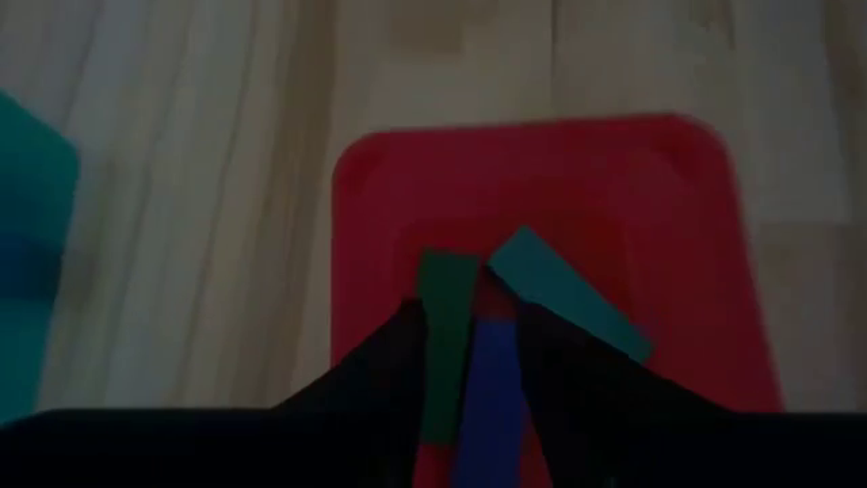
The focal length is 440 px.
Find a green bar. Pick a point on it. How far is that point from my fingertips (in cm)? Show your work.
Where the fingertips would meet: at (477, 324), depth ≈ 11.0 cm
Green bar: at (447, 307), depth ≈ 18.0 cm
Ahead = object depth - fingertip depth = 18.0 - 11.0 = 7.0 cm
Right of the fingertips ≈ -0.6 cm
Down from the fingertips ≈ 0.5 cm
Distance = √(ahead² + right² + down²) = √(7.0² + (-0.6)² + 0.5²) = 7.0 cm
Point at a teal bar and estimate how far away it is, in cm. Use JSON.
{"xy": [561, 298], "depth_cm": 17.9}
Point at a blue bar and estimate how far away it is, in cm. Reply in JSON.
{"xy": [491, 392], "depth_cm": 17.0}
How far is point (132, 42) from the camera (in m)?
0.25
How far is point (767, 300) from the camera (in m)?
0.19
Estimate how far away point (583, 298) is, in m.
0.18
